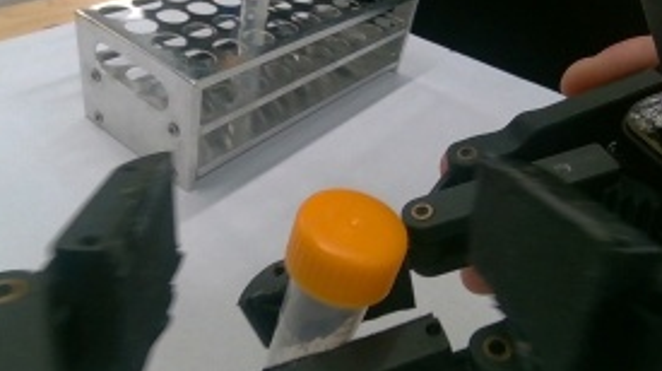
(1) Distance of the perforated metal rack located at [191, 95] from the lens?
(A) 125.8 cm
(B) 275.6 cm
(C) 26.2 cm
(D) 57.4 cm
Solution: (C) 26.2 cm
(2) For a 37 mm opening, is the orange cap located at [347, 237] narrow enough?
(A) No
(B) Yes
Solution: (B) Yes
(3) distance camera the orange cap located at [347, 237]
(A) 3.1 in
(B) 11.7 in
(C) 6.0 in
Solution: (A) 3.1 in
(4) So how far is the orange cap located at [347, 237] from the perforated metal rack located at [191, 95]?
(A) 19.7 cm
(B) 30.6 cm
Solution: (A) 19.7 cm
